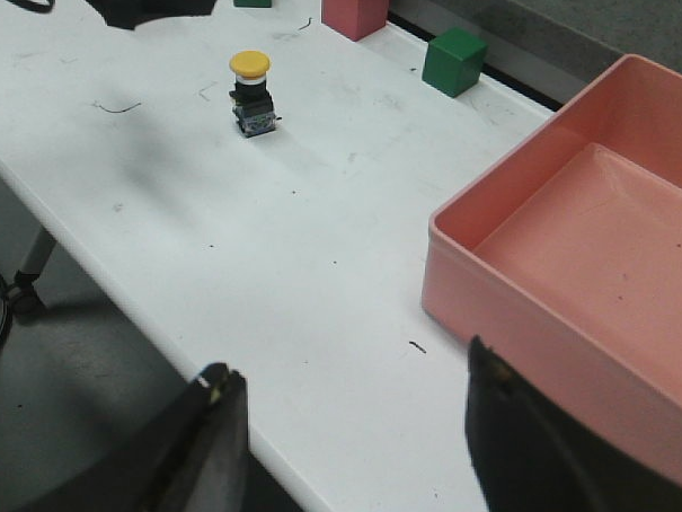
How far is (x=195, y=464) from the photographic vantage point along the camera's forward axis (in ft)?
0.280

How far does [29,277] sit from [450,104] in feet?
3.356

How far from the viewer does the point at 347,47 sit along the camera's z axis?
67.8 cm

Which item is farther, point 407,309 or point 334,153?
point 334,153

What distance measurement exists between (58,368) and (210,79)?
83.2 centimetres

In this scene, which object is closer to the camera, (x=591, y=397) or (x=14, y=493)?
(x=591, y=397)

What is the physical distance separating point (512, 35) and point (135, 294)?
0.472 metres

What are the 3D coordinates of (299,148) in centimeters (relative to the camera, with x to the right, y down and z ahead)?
(-4.3, -11.0, 56.5)

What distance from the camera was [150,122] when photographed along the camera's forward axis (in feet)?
1.875

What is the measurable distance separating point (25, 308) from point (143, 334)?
0.975 m

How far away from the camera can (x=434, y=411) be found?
1.332 ft

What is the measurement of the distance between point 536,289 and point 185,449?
432 millimetres

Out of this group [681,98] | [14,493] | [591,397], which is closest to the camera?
[591,397]

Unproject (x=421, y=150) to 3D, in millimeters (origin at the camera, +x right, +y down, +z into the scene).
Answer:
(83, -110, 575)

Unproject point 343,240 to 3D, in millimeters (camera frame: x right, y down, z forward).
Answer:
(2, -14, 496)

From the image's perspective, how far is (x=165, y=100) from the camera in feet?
1.950

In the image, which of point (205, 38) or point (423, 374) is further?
point (205, 38)

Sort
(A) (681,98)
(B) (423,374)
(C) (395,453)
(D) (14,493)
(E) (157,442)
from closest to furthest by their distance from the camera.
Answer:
1. (E) (157,442)
2. (C) (395,453)
3. (B) (423,374)
4. (A) (681,98)
5. (D) (14,493)

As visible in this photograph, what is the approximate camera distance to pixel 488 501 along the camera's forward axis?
10.3 cm

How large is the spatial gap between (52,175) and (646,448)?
525mm

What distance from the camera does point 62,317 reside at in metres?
1.247

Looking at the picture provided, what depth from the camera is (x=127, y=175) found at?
524 mm

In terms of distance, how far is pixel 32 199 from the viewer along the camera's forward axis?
1.645 ft
